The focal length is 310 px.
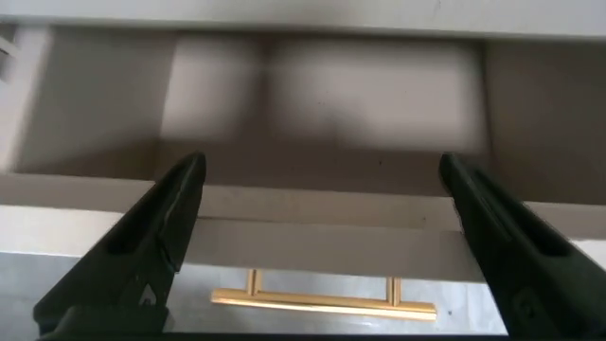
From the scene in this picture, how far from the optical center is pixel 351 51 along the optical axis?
1.059ft

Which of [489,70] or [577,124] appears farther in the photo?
[489,70]

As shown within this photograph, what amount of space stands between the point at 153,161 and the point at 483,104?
1.097 ft

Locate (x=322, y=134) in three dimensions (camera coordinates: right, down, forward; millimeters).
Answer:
(21, -35, 314)

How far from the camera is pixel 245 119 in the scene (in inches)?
12.55

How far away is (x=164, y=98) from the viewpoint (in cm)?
31.5

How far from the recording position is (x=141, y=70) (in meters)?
0.271

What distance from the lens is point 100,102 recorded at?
225 millimetres

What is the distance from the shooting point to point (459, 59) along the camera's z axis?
0.317 metres

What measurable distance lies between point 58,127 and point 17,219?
0.085m

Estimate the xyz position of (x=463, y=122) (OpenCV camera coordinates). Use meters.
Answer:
(0.162, -0.048, 0.310)

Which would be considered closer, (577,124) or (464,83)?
(577,124)

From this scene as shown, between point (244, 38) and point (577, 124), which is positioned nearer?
point (577, 124)

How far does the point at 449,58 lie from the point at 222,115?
24.0 centimetres

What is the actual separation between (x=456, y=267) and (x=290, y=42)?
0.930 feet

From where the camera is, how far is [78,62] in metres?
0.202

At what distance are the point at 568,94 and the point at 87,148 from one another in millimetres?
335

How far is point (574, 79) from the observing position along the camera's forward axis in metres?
0.207

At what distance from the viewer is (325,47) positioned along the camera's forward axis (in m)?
0.325

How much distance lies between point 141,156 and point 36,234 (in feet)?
0.534

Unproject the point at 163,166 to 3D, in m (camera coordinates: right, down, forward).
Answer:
(-0.138, -0.004, 0.308)
